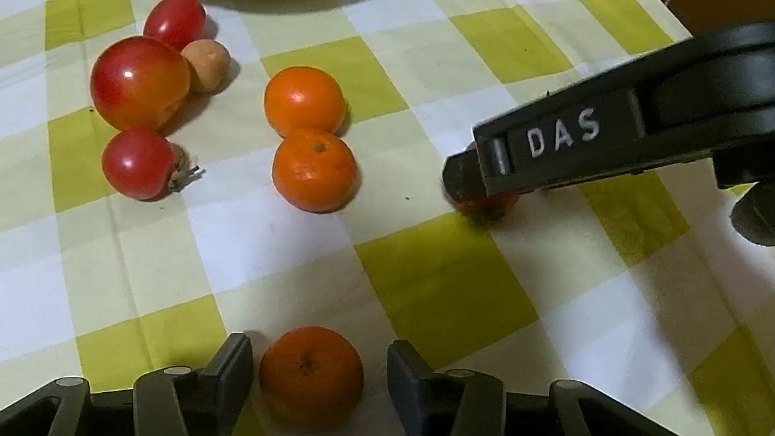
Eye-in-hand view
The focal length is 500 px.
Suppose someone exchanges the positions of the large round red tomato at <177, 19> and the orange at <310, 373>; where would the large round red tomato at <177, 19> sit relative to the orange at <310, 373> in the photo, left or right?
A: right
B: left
A
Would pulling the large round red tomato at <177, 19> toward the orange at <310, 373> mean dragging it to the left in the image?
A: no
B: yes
A
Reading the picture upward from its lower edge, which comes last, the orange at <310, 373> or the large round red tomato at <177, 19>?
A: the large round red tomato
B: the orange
A
